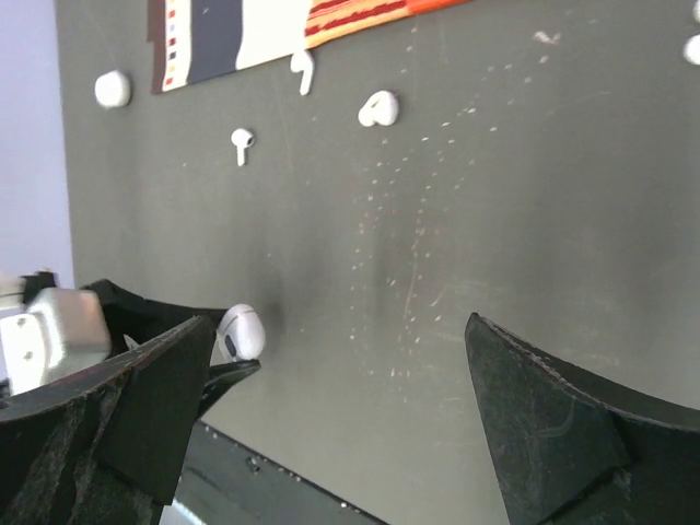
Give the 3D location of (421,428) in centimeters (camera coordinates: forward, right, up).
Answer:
(28.4, 4.8, -10.8)

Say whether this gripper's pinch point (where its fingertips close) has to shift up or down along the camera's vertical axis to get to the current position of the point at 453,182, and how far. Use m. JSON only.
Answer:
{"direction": "up", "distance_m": 0.070}

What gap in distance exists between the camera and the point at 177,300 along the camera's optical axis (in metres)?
0.49

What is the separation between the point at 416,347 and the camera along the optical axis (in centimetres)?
28.2

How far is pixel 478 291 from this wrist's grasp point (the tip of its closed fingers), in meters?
0.13

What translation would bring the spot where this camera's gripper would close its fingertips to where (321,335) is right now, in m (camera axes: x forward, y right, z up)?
(0.192, -0.019, -0.035)

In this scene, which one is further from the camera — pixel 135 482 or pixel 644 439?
pixel 135 482

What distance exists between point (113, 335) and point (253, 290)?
0.14m

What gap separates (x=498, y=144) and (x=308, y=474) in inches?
11.79

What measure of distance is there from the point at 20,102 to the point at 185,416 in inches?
32.84

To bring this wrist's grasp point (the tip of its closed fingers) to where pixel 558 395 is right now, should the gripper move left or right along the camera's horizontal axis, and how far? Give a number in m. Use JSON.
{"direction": "right", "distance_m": 0.046}

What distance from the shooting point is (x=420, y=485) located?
0.945 feet

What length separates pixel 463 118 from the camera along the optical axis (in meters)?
0.25

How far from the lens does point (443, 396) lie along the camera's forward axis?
0.27 meters

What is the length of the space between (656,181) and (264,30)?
0.31m

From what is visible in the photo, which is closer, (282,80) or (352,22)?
(352,22)

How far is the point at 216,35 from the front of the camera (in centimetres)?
40.1

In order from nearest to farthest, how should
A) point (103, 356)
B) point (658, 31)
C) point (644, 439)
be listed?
point (644, 439), point (658, 31), point (103, 356)

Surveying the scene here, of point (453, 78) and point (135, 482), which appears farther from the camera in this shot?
point (453, 78)

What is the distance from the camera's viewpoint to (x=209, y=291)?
0.45m

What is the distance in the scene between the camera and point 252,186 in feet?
1.26

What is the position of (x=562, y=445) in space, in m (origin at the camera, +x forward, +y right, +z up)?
(0.084, 0.042, -0.035)

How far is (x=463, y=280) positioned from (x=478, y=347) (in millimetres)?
125

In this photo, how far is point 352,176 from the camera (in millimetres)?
307

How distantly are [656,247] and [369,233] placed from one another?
167mm

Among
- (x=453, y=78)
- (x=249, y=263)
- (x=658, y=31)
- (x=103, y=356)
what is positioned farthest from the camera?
(x=249, y=263)

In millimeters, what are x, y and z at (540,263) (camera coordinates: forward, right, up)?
(226, 101, 2)
